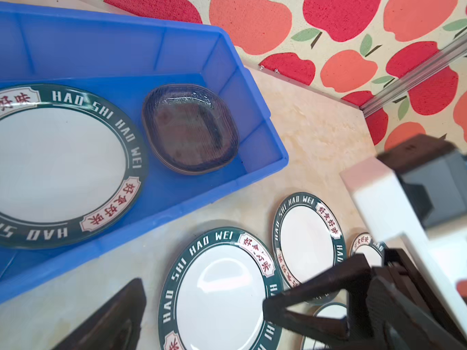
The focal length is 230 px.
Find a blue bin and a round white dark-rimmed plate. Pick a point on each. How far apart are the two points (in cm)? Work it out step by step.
Blue bin: pixel (0, 45), depth ≈ 23.7 cm
Round white dark-rimmed plate: pixel (42, 163), depth ≈ 25.5 cm
Gap across the image ≈ 11.8 cm
Depth gap = 25.5 - 23.7 = 1.8 cm
Total distance = √(gap across the image² + depth gap²) = √(11.8² + 1.8²) = 11.9 cm
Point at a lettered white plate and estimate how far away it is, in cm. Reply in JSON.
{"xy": [307, 241], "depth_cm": 43.2}
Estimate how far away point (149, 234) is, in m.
0.299
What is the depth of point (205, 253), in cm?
32.1
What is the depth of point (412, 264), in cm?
15.0
